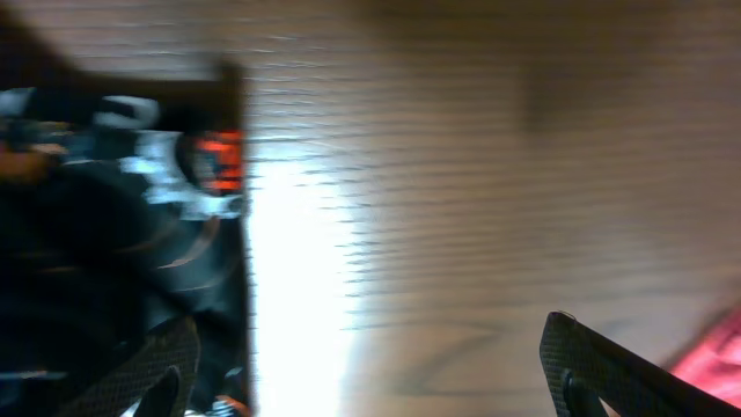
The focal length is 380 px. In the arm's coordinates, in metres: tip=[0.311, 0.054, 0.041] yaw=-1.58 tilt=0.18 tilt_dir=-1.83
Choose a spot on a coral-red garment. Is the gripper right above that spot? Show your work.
Coral-red garment: at (709, 368)
Going straight down, the gripper lands at: (342, 233)
Offset right in the image ≈ 0.208 m
Offset up in the image ≈ -0.106 m
Image right, in the arm's axes = (cos(yaw), sin(yaw)) = (cos(-1.58), sin(-1.58)) = (-0.009, -1.000)
Image up, in the arm's axes = (-sin(yaw), cos(yaw)) = (1.000, -0.009)
Move = offset right × image right + offset up × image up = 0.208 × (-0.009, -1.000) + (-0.106) × (1.000, -0.009) = (-0.108, -0.207) m
New position = tip + move = (0.311, 0.054) + (-0.108, -0.207) = (0.203, -0.153) m
Distance to move = √((-0.108)² + (-0.207)²) = 0.233 m
Lined up (within 0.02 m)? 0.233 ≥ 0.02, so no
